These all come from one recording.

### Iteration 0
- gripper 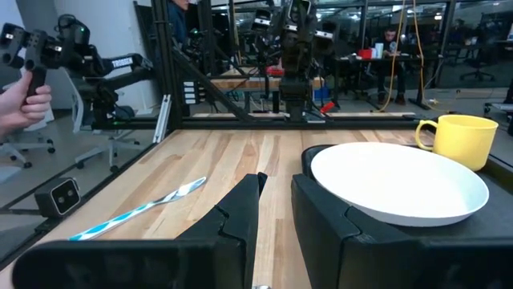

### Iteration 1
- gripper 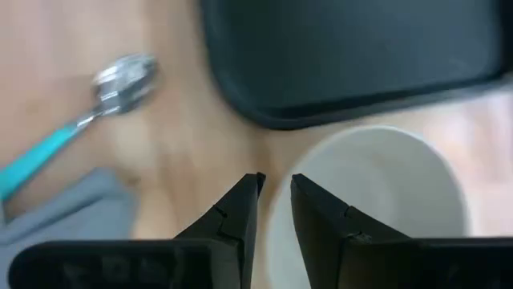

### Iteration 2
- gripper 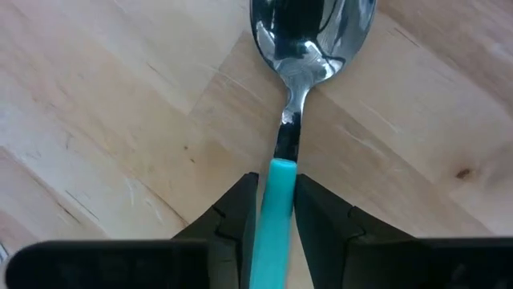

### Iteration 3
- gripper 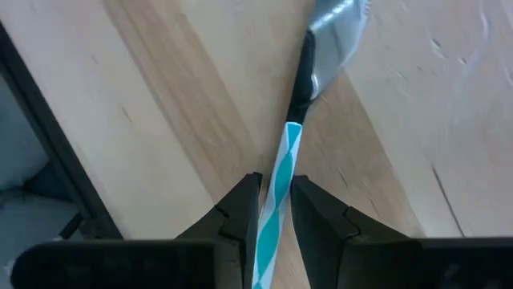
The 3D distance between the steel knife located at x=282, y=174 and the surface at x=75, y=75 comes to 0.102 metres.
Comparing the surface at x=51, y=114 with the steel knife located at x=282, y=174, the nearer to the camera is the steel knife located at x=282, y=174.
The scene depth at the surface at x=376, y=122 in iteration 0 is 0.734 metres.
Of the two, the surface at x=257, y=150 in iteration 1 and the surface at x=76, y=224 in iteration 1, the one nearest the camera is the surface at x=76, y=224 in iteration 1.
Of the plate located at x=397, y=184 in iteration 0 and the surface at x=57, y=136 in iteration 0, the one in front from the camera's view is the plate located at x=397, y=184 in iteration 0.
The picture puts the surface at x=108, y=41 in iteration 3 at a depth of 0.107 metres.
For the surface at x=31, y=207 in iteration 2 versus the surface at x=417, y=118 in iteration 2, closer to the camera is the surface at x=417, y=118 in iteration 2.
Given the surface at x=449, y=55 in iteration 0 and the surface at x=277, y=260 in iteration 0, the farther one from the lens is the surface at x=449, y=55 in iteration 0.
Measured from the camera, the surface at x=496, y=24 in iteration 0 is 3.567 metres away.
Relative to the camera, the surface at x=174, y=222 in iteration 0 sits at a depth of 0.377 metres.
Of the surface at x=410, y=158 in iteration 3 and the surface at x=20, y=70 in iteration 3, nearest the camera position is the surface at x=410, y=158 in iteration 3.
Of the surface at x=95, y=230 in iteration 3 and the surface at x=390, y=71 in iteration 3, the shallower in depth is the surface at x=390, y=71 in iteration 3.
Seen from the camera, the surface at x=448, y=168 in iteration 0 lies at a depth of 0.437 metres.
